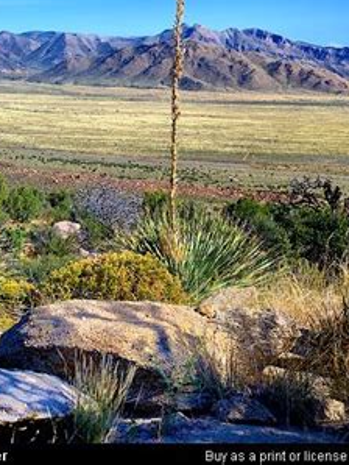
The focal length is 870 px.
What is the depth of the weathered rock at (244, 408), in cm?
489.5
